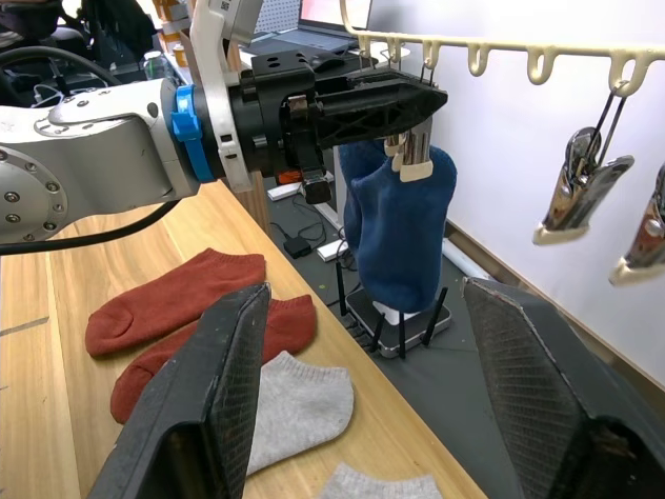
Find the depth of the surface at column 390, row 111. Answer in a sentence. Its depth is about 21.8 centimetres.
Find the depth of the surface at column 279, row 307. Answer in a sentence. Its depth is about 41.5 centimetres.
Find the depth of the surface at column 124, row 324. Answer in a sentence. Its depth is about 41.1 centimetres.
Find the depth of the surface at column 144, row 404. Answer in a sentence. Its depth is about 6.1 centimetres.
